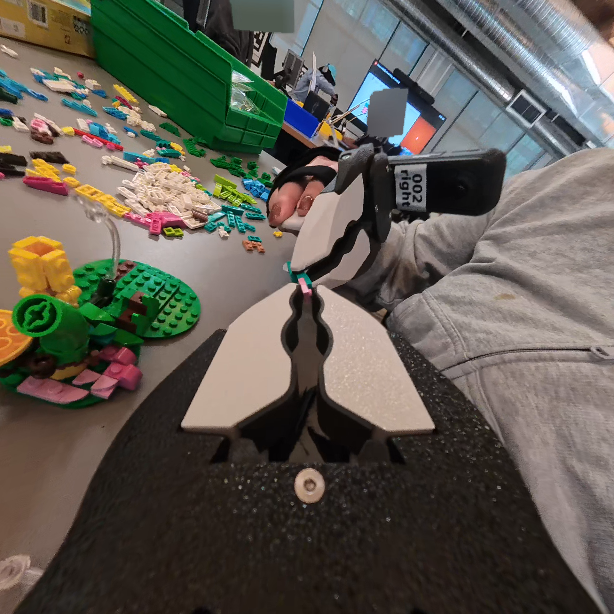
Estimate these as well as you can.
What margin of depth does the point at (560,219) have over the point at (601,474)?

~10.5 cm

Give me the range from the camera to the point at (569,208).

~23.7 cm

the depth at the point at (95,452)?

~11.5 cm

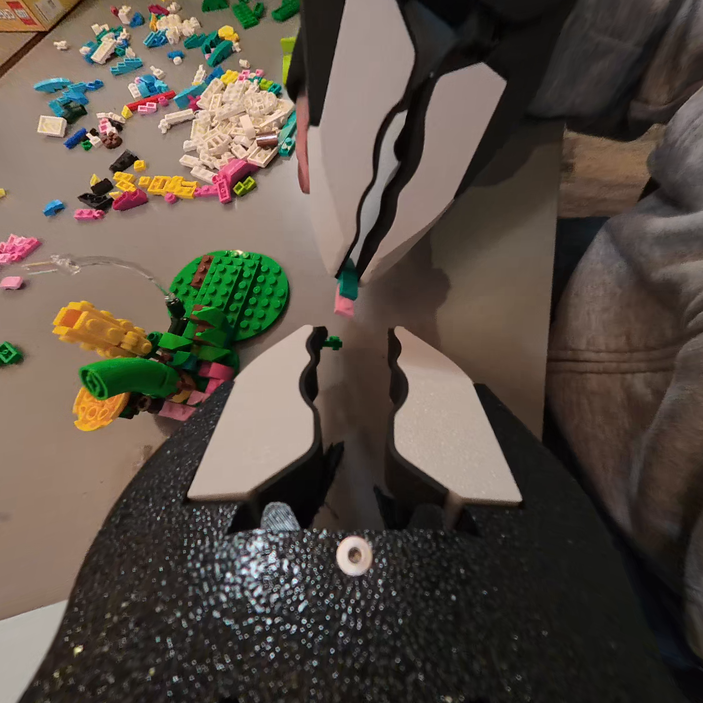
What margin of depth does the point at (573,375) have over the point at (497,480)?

~13.1 cm

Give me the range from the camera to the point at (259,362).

~10.2 cm

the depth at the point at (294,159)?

~23.1 cm

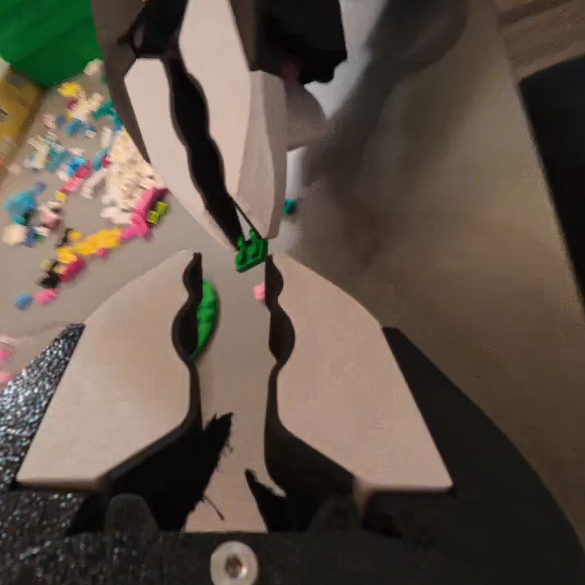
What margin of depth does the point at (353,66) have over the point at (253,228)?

~10.4 cm

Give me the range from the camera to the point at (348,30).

~27.5 cm

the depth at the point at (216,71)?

~13.7 cm

